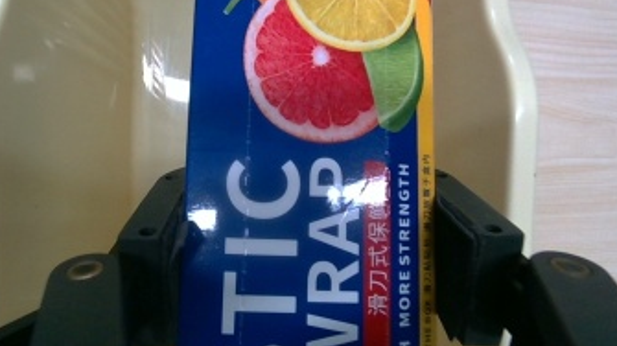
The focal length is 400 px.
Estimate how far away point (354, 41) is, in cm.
8.7
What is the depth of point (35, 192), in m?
0.14
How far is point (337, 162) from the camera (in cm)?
8.4
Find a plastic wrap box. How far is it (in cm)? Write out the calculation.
Location: (301, 225)
Edges: (186, 169), (433, 169)
Size in the image = 433 - 186 = 247 px
Actual size ≈ 5.2 cm
Depth = focal length · actual size / size in the image = 400 · 5.2 / 247 = 8.4 cm
